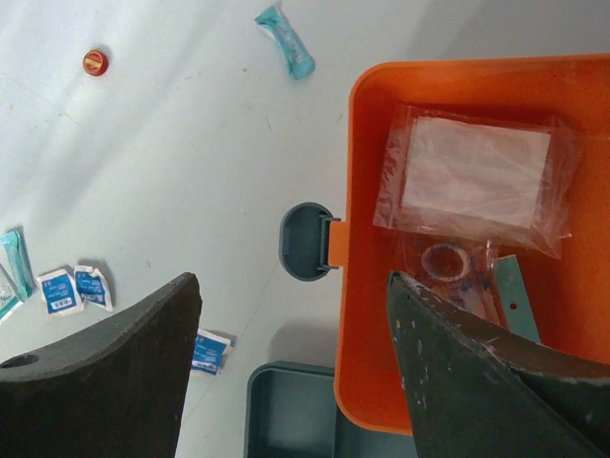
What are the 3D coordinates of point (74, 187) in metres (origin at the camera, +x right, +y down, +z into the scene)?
(-0.246, -0.044, 0.445)

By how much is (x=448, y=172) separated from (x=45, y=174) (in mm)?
413

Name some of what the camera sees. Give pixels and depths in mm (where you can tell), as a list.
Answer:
- tape roll [447, 261]: 338 mm
- clear packet [470, 174]

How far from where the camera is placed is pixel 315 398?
0.379 meters

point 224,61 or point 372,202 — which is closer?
point 372,202

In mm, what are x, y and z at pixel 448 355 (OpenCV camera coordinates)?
(30, 26, 89)

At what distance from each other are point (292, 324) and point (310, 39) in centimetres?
26.3

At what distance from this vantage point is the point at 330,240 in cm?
25.6

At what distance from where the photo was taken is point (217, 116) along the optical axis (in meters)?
0.409

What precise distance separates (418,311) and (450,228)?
8.18 inches

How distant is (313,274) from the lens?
26.5 centimetres

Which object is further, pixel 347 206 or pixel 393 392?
pixel 393 392

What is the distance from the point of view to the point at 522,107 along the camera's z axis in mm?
303

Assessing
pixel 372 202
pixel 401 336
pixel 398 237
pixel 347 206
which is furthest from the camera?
pixel 398 237

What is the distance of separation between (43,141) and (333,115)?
31.9 centimetres

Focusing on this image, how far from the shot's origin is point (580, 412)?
0.162 ft

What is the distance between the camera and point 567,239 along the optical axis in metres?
0.312

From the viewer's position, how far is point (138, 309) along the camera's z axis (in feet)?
0.347
